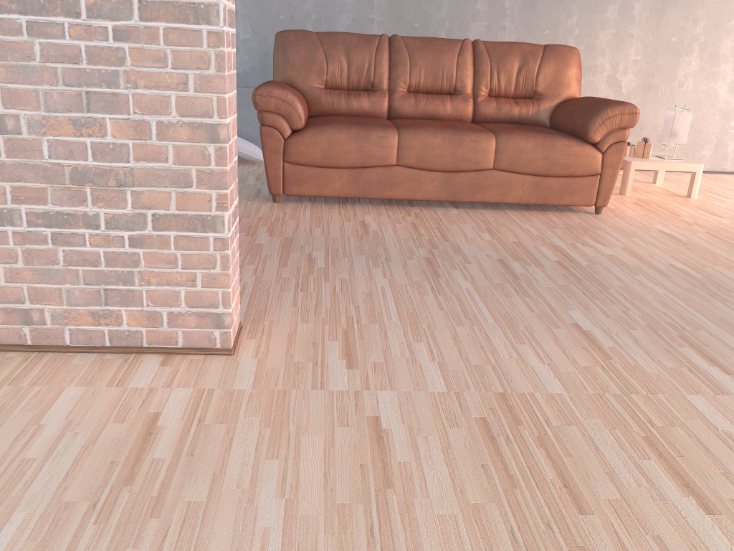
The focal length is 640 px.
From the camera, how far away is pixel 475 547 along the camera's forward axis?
3.83 ft

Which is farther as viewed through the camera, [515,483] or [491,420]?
[491,420]

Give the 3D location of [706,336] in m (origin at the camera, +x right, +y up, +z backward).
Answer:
(1.15, -0.21, -2.15)

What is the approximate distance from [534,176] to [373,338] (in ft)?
6.87

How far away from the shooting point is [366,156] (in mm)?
3565

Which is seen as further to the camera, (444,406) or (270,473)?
(444,406)

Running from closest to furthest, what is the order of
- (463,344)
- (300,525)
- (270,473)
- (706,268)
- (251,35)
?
(300,525) < (270,473) < (463,344) < (706,268) < (251,35)

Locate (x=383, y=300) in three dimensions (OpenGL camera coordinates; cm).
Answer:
(6, -9, -231)

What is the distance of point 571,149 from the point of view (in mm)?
3630

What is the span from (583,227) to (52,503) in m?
2.99

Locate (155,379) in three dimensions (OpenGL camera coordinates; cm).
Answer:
(-56, -28, -169)

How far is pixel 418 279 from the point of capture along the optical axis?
8.35 feet

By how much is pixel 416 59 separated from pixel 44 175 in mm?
2959

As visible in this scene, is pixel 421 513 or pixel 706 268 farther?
pixel 706 268

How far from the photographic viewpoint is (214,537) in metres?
1.16

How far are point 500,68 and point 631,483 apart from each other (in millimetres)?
3332

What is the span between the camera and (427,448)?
4.77ft

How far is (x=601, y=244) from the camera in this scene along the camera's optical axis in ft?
10.4

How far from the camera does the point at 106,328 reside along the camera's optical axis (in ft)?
5.88

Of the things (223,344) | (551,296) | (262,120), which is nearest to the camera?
(223,344)

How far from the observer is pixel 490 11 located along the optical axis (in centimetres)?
500

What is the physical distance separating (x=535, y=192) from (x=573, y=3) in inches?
87.2

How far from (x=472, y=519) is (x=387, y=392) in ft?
1.64
